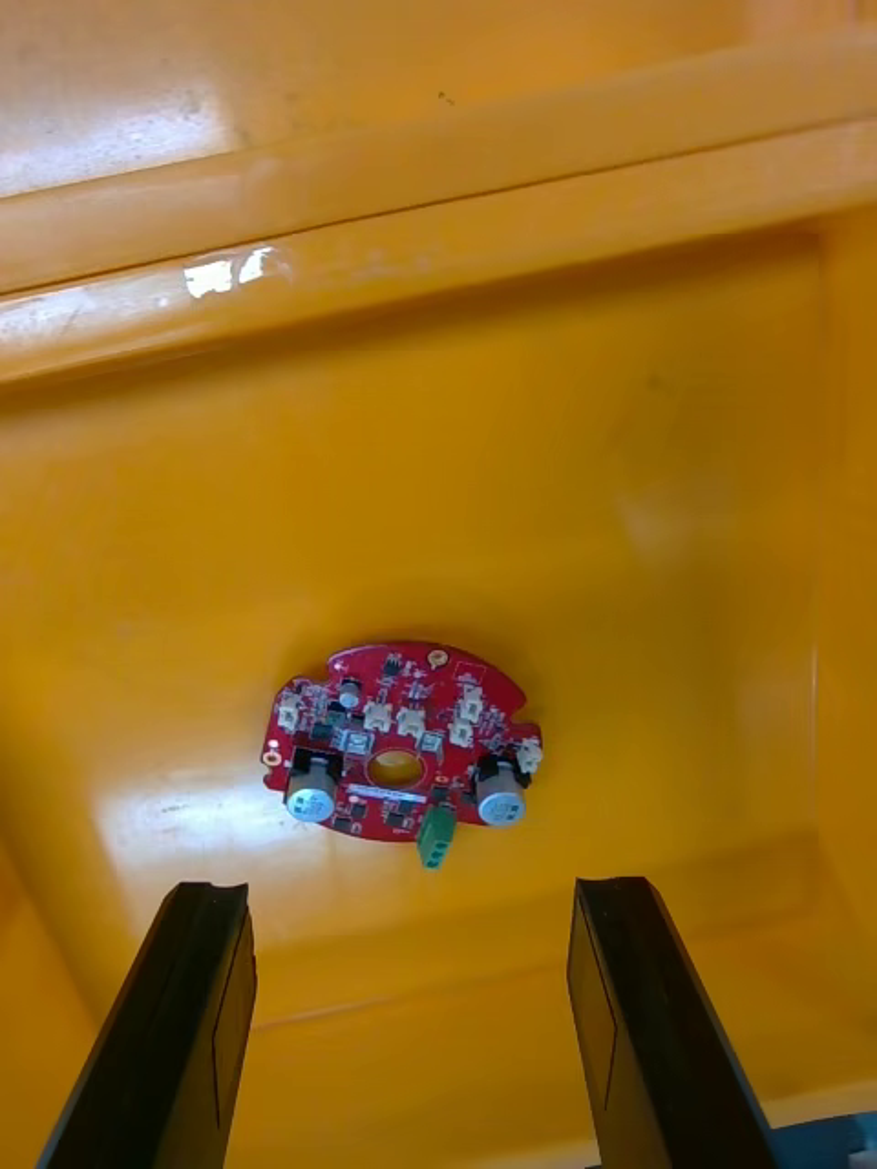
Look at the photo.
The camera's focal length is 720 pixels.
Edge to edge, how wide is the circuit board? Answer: Approx. 0.090 m.
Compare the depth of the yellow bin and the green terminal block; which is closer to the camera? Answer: The yellow bin.
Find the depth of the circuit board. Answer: Approx. 0.230 m.
